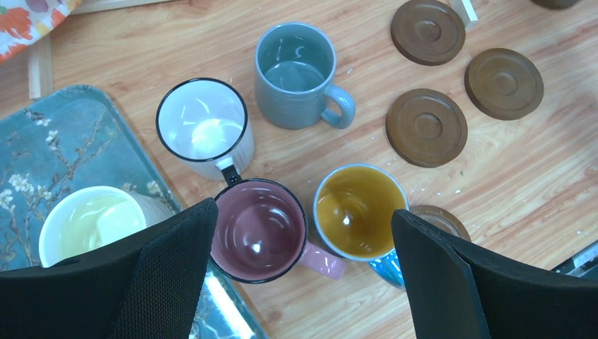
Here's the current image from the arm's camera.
How far ahead of the fingertips is the smooth coaster at x=503, y=78, measured along the gripper's pointing direction, in metres? Reply in plain English. 0.305 meters forward.
How far away from the fingertips is the pink cup, in metres? Reply in plain English. 0.225 meters from the fingertips.
how far left or right do the fingers have to go to be in line with the smooth coaster at x=503, y=78
[metres] Reply in plain English. It comes to 0.281 meters to the right.
